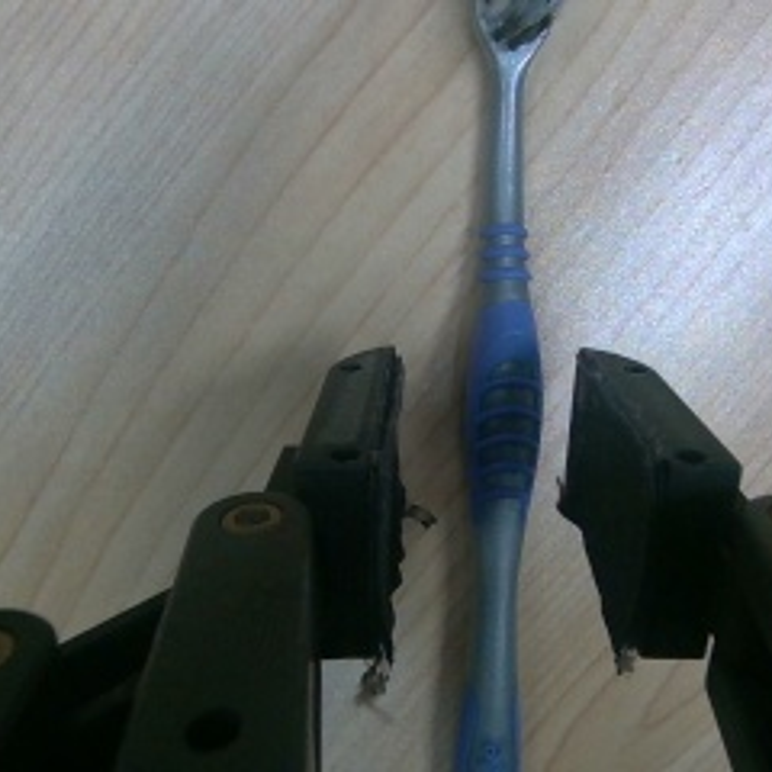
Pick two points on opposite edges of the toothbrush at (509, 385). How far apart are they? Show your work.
Real span ≈ 1.3 cm
Edge pixels: (467, 384), (541, 386)
Span in the image = √((541 − 467)² + (386 − 384)²) = 74 px
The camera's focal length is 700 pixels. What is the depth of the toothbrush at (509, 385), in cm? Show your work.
Distance from the camera = focal length × real span ÷ span in the image = 700 × 1.3 ÷ 74 = 12.3 cm
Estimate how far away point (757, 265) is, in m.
0.12
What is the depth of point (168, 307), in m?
0.12
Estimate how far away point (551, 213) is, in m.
0.12
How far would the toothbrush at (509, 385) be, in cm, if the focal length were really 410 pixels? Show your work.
Distance from the camera = focal length × real span ÷ span in the image = 410 × 1.3 ÷ 74 = 7.2 cm
